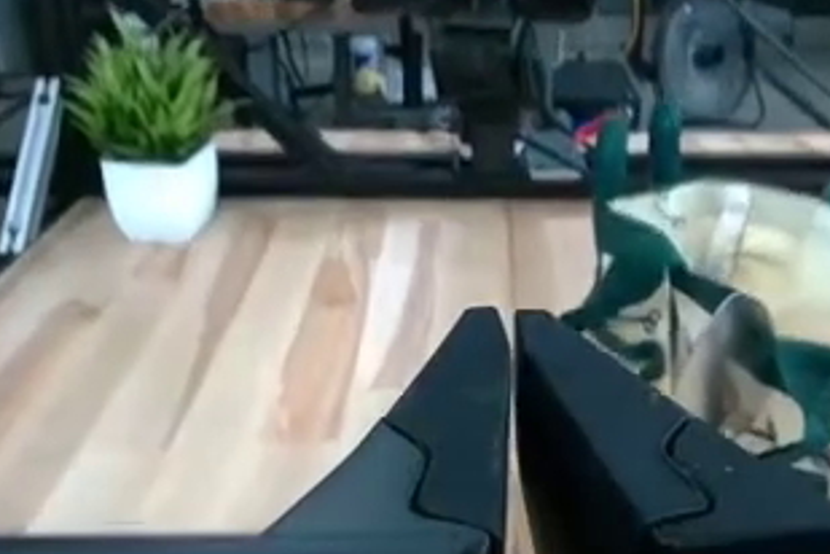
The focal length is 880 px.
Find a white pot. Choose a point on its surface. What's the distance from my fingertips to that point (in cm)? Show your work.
Where the fingertips would meet: pixel (526, 357), depth ≈ 10.9 cm
White pot: pixel (162, 197), depth ≈ 65.2 cm
Ahead = object depth − fingertip depth = 65.2 − 10.9 = 54.3 cm
Right of the fingertips ≈ -21.8 cm
Down from the fingertips ≈ -2.6 cm
Total distance = √(ahead² + right² + down²) = √(54.3² + (-21.8)² + (-2.6)²) = 58.6 cm
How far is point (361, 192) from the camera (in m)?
0.755
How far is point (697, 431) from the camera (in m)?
0.074
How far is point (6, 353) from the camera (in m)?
0.530
